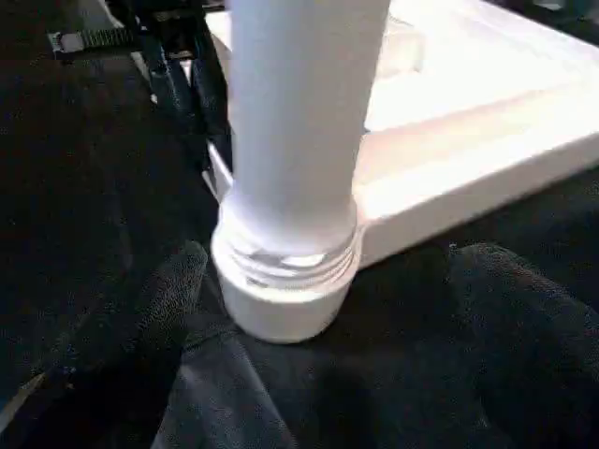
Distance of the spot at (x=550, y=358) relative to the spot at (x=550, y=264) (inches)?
6.8
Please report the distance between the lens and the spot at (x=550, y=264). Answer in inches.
8.1
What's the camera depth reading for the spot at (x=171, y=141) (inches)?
10.5
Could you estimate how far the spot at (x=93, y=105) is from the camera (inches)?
11.5
